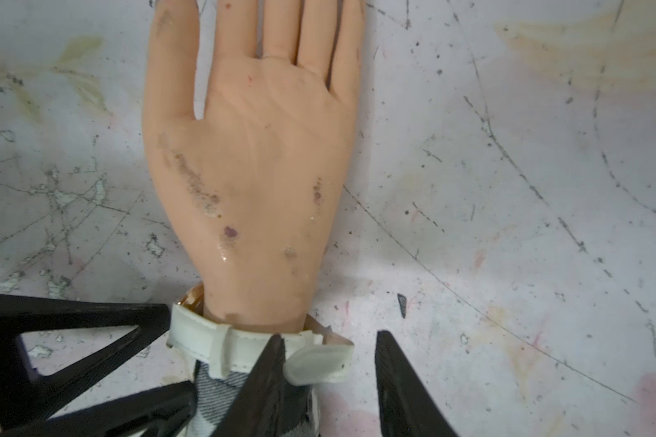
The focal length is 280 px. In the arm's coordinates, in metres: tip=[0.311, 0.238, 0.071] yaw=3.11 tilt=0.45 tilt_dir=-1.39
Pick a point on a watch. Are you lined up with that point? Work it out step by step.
Watch: pixel (201, 335)
Spot straight below the gripper: (339, 289)
Gap right in the picture ≈ -0.052 m
Gap up in the picture ≈ -0.004 m
Picture right, in the arm's axes = (cos(yaw), sin(yaw)) = (cos(3.11), sin(3.11)) = (-1.000, 0.032)
Picture up, in the arm's axes = (-sin(yaw), cos(yaw)) = (-0.032, -1.000)
Move = gap right · picture right + gap up · picture up = -0.052 · (-1.000, 0.032) + (-0.004) · (-0.032, -1.000) = (0.052, 0.002) m
New position = tip + move = (0.311, 0.238) + (0.052, 0.002) = (0.363, 0.240) m
Distance to move = √(0.052² + 0.002²) = 0.052 m
Lined up (within 0.02 m)? 0.052 ≥ 0.02, so no
